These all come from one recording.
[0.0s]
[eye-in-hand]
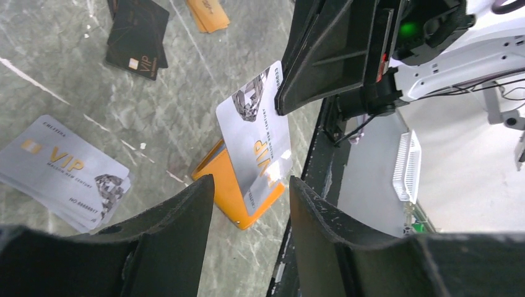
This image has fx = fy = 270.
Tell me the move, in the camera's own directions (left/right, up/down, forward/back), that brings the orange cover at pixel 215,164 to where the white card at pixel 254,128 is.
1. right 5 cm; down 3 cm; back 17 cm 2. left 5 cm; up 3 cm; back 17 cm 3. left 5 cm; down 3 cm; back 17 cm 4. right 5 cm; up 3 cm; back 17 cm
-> 4
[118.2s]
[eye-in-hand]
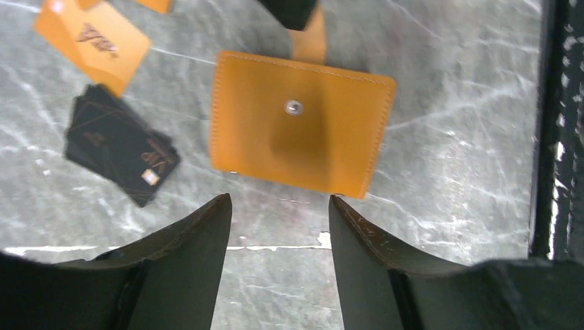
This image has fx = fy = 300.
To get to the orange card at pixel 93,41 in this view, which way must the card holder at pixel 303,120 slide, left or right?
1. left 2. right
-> 1
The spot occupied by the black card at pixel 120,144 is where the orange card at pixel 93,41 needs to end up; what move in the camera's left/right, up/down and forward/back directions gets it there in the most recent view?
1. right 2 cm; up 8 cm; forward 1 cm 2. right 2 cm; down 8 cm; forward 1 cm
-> 2
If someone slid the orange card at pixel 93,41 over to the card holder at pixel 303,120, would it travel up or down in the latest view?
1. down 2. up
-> 1
